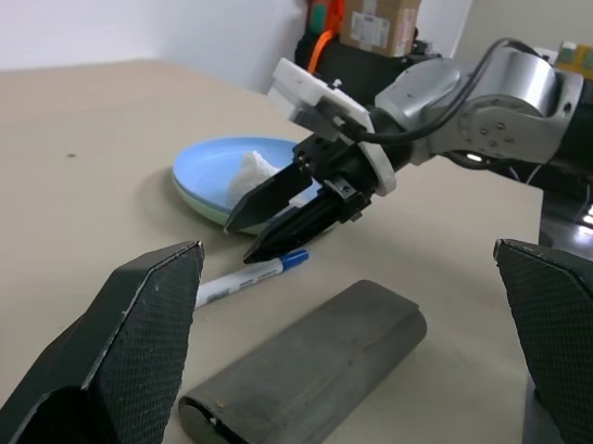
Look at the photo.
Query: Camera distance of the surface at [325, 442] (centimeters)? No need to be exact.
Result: 21 cm
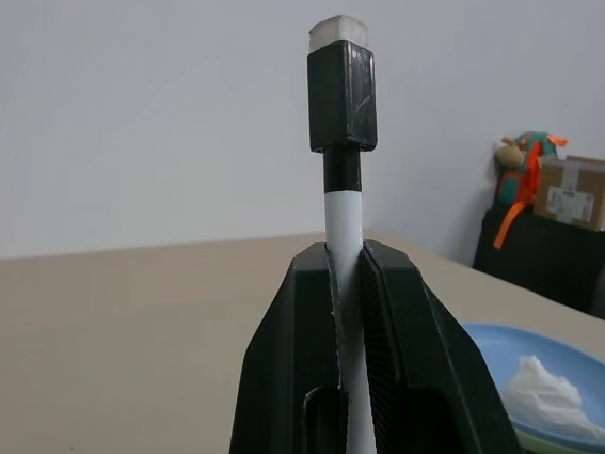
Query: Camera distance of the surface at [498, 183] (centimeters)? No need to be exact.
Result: 114 cm
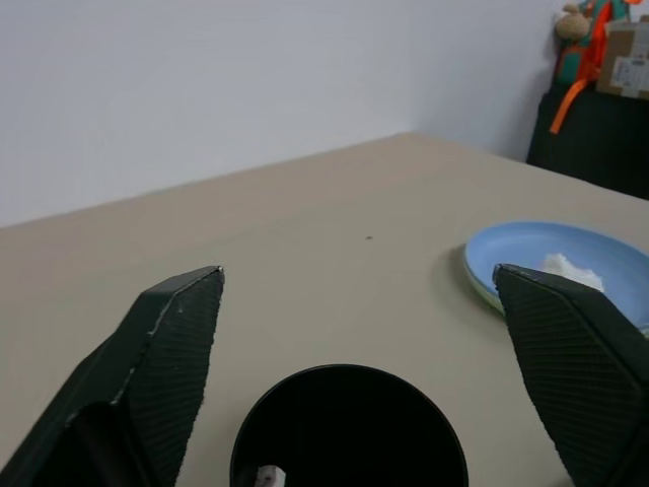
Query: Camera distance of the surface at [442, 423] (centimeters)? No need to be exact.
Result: 18 cm
